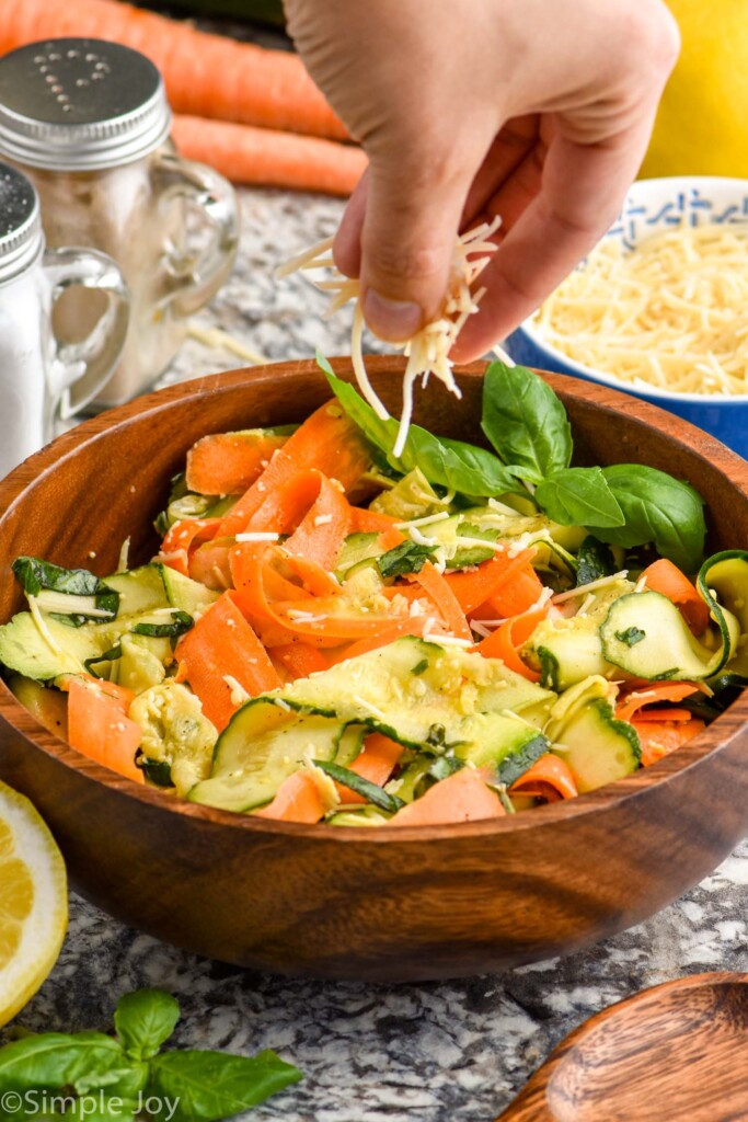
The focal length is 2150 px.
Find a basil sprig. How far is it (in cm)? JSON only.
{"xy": [543, 466], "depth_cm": 61.0}
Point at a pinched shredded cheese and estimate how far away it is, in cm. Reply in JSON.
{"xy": [428, 336], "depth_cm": 54.2}
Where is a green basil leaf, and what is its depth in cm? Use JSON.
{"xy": [429, 450], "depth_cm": 60.6}
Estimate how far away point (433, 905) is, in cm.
48.9
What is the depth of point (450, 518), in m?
0.601
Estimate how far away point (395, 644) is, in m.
0.548
